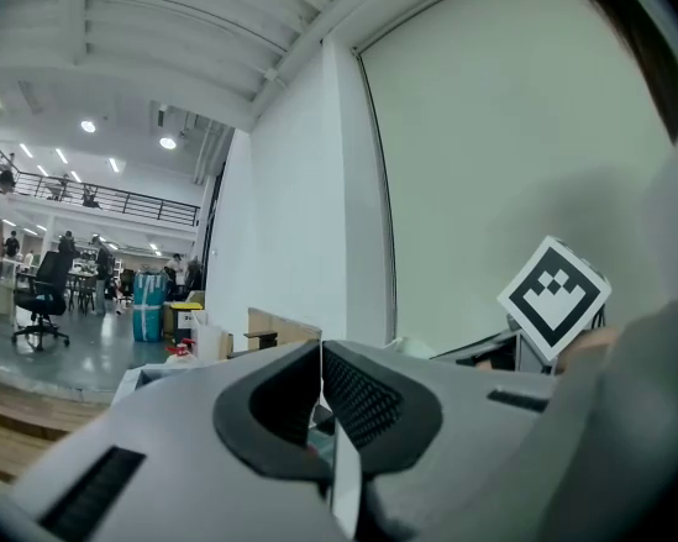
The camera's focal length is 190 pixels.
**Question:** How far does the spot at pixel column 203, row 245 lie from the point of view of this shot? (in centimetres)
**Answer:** Close to 513.1 centimetres.

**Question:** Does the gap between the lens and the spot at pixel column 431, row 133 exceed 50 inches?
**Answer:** No

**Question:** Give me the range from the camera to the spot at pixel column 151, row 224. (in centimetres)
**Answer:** The depth is 431.3 centimetres.

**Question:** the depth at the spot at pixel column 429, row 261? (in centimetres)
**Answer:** I'd estimate 53.8 centimetres.

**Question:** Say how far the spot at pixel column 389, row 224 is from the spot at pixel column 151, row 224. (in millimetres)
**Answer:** Looks like 7508 millimetres.

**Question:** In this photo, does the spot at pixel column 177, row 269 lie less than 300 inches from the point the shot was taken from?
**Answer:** Yes

